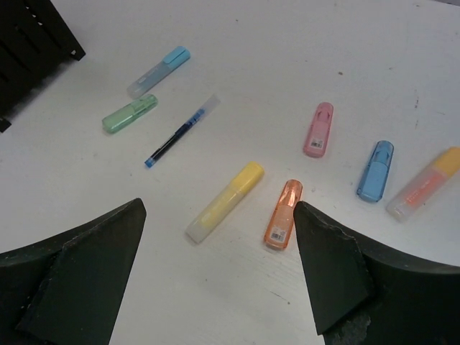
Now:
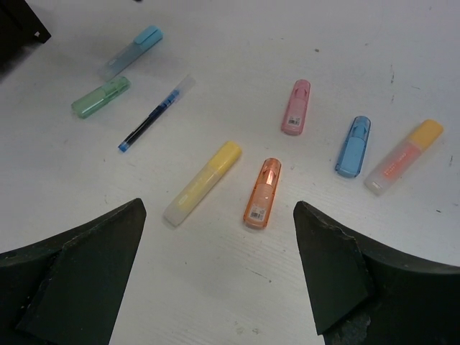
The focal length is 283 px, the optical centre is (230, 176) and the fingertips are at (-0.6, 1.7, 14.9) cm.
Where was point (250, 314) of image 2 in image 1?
[268, 335]
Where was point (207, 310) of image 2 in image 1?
[226, 328]
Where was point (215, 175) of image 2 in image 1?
[237, 194]
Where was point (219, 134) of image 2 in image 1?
[242, 154]
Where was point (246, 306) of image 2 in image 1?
[265, 327]
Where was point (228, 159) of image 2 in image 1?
[250, 179]
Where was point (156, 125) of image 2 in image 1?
[181, 142]
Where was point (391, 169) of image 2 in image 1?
[414, 195]
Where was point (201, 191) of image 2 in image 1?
[223, 210]
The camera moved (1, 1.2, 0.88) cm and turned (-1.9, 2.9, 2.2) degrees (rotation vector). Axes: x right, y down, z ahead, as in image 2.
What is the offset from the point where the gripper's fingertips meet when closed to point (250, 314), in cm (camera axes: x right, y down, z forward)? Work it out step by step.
In image 1: (268, 335)
Lens distortion: small
With the camera's turn undone = (268, 335) rotated by (1.9, -2.9, -2.2) degrees = (259, 321)
Parallax in x = 259 - 250 = 9 px, too small to triangulate
Depth by eye ≈ 27.8 cm
Right of the camera = (x - centre x) * depth / focal length = (250 - 230) * 27.8 / 283 = 2.0 cm
Down from the camera = (y - centre y) * depth / focal length = (314 - 176) * 27.8 / 283 = 13.6 cm
From the fingertips = (right, down, depth) - fingertips = (2.0, 13.6, 27.8) - (-0.6, 1.7, 14.9) = (2.6, 11.9, 12.9) cm
Is that point where the fingertips would close? no
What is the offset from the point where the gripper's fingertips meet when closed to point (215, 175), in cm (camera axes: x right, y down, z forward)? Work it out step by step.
In image 1: (237, 194)
Lens distortion: small
With the camera's turn undone = (237, 194) rotated by (1.9, -2.9, -2.2) degrees = (223, 185)
Parallax in y = 185 - 175 = 10 px
Pixels from centre = 185 - 176 = 9 px
Depth = (focal length * move down - pixels from centre * move ahead) / parallax = (283 * 1.2 - 9 * 0.88) / 10 = (339.6 - 7.92) / 10 = 331.68 / 10 = 33.2 cm
Right of the camera = (x - centre x) * depth / focal length = (215 - 230) * 33.2 / 283 = -1.8 cm
Down from the camera = (y - centre y) * depth / focal length = (175 - 176) * 33.2 / 283 = -0.1 cm
From the fingertips = (right, down, depth) - fingertips = (-1.8, -0.1, 33.2) - (-0.6, 1.7, 14.9) = (-1.2, -1.8, 18.3) cm
Is that point where the fingertips would close? no
